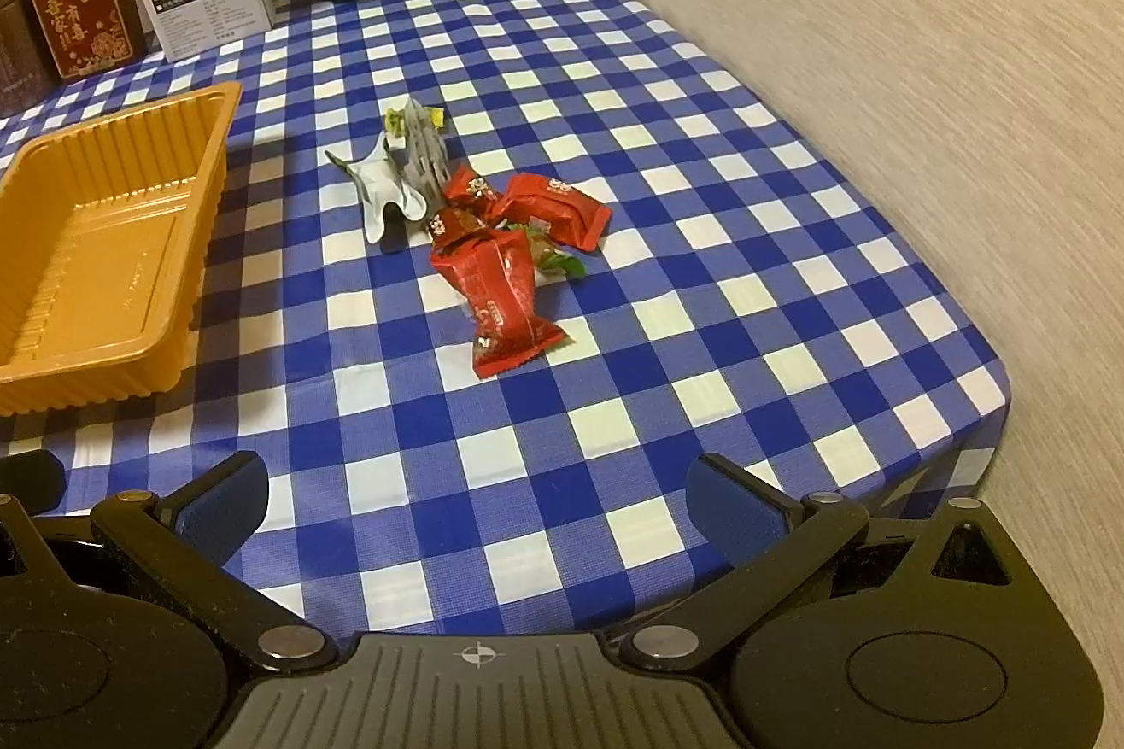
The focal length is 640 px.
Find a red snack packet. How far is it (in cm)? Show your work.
Pixel: (566, 213)
Opposite edges: (507, 189), (603, 230)
Size in the image = √((603 − 507)² + (230 − 189)²) = 104 px
Real size ≈ 6.4 cm
Distance from the camera = focal length × real size ÷ size in the image = 640 × 6.4 ÷ 104 = 39.4 cm
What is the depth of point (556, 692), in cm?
5.1
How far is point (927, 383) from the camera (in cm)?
28.9
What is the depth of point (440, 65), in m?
0.556
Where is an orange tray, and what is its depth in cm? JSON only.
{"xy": [68, 294], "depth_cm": 40.1}
